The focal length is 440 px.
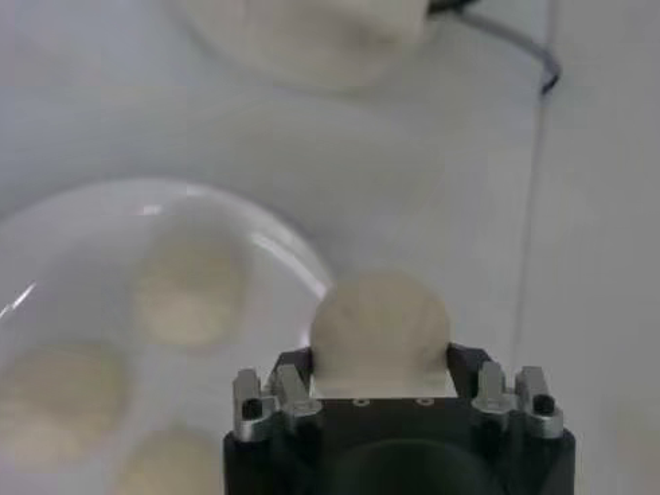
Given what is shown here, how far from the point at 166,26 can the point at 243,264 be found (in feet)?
0.688

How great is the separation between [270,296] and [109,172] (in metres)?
0.159

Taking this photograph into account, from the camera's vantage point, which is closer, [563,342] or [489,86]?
[563,342]

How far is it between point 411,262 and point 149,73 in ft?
0.939

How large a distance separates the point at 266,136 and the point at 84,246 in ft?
0.563

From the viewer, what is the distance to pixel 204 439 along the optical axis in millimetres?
359

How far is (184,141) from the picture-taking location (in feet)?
1.242

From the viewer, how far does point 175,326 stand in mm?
358

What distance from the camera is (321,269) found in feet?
1.244

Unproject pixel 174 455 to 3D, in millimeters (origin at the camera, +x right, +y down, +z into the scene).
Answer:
(-121, 162, 350)

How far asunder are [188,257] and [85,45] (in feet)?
0.602

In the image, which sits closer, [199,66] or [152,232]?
[152,232]

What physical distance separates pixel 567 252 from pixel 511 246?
61mm

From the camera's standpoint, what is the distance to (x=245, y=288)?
1.232 ft

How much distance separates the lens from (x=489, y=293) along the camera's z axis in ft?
1.540

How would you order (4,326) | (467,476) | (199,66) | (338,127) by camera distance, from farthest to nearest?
1. (338,127)
2. (199,66)
3. (4,326)
4. (467,476)

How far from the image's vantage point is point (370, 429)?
0.487 feet

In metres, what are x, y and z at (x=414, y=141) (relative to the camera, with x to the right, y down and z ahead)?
(0.088, -0.109, 0.454)

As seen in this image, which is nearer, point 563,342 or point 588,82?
point 563,342

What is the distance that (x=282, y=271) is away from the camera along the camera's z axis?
1.236ft

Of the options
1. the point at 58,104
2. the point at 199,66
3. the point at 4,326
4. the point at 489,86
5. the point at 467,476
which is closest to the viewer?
the point at 467,476

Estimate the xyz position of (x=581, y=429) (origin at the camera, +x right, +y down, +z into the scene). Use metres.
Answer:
(0.229, 0.166, 0.382)

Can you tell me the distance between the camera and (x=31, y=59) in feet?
1.139
